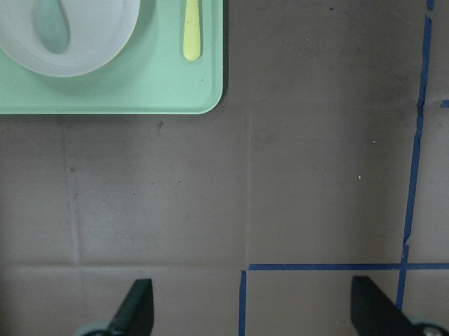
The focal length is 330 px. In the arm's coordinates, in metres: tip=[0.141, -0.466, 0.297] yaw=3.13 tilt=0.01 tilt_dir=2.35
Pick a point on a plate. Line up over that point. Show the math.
Plate: at (102, 24)
Going straight down, the gripper lands at: (234, 186)
Error right in the picture ≈ -0.165 m
Error up in the picture ≈ 0.216 m
Picture right, in the arm's axes = (cos(yaw), sin(yaw)) = (cos(3.13), sin(3.13)) = (-1.000, 0.012)
Picture up, in the arm's axes = (-sin(yaw), cos(yaw)) = (-0.012, -1.000)
Move = error right · picture right + error up · picture up = -0.165 · (-1.000, 0.012) + 0.216 · (-0.012, -1.000) = (0.162, -0.218) m
Target = tip + move = (0.141, -0.466) + (0.162, -0.218) = (0.303, -0.684) m
Length of the move = √(0.162² + (-0.218)²) = 0.272 m
Lined up already (within 0.02 m)? 0.272 ≥ 0.02, so no
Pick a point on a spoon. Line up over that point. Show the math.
Spoon: at (50, 17)
Going straight down, the gripper lands at: (234, 186)
Error right in the picture ≈ -0.229 m
Error up in the picture ≈ 0.226 m
Picture right, in the arm's axes = (cos(yaw), sin(yaw)) = (cos(3.13), sin(3.13)) = (-1.000, 0.012)
Picture up, in the arm's axes = (-sin(yaw), cos(yaw)) = (-0.012, -1.000)
Move = error right · picture right + error up · picture up = -0.229 · (-1.000, 0.012) + 0.226 · (-0.012, -1.000) = (0.226, -0.229) m
Target = tip + move = (0.141, -0.466) + (0.226, -0.229) = (0.367, -0.695) m
Length of the move = √(0.226² + (-0.229)²) = 0.322 m
Lined up already (within 0.02 m)? 0.322 ≥ 0.02, so no
